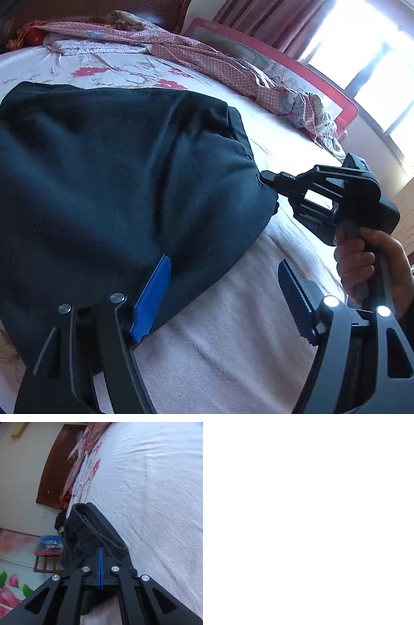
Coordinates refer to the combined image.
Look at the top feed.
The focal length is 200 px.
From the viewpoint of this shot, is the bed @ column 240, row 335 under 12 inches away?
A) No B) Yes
B
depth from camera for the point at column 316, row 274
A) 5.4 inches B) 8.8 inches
B
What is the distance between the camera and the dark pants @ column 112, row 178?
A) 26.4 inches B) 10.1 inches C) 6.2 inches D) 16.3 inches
C
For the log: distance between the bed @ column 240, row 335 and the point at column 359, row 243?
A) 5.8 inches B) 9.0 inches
A
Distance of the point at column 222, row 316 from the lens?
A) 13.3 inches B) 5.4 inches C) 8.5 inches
B
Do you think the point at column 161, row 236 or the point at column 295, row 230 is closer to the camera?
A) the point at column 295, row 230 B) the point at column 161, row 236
B
